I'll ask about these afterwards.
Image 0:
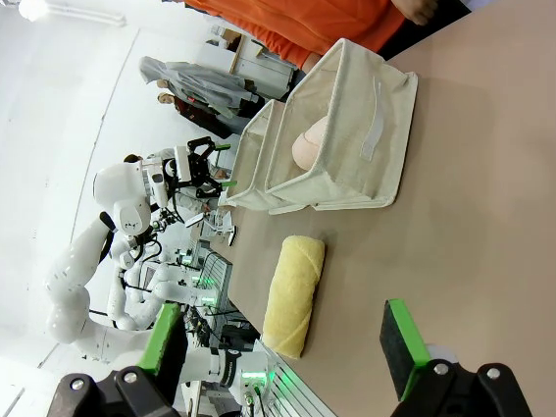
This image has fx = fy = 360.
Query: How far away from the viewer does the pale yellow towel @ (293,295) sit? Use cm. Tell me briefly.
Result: Close to 60.1 cm.
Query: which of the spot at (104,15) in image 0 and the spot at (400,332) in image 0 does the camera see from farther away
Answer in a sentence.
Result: It's the spot at (104,15) in image 0.
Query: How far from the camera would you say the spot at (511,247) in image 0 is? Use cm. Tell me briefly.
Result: 28.3 cm, roughly.
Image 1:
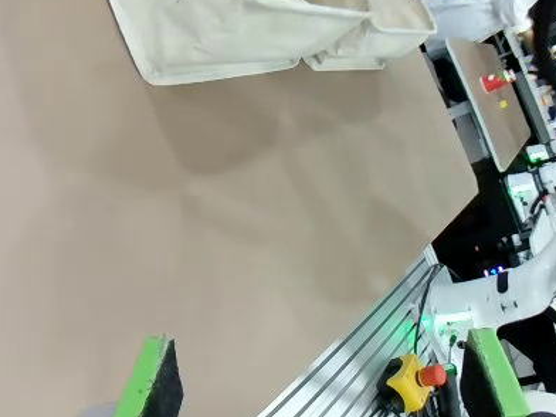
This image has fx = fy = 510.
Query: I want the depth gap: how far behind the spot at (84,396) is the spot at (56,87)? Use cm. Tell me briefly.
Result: Around 6.0 cm, I think.
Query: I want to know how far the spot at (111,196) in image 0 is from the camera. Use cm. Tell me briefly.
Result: Looks like 77.5 cm.
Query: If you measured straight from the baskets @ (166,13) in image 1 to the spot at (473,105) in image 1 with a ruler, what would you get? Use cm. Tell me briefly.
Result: 175.7 cm or so.
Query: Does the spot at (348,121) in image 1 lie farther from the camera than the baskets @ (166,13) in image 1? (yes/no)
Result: yes
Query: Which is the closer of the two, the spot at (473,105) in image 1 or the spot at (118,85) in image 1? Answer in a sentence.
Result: The nearer one is the spot at (118,85) in image 1.
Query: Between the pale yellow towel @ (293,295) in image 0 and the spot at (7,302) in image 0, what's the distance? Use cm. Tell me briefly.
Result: 501.5 cm
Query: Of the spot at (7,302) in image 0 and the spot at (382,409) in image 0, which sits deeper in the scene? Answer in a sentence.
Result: The spot at (7,302) in image 0 is more distant.
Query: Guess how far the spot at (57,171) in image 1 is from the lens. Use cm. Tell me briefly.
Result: About 35.7 cm.
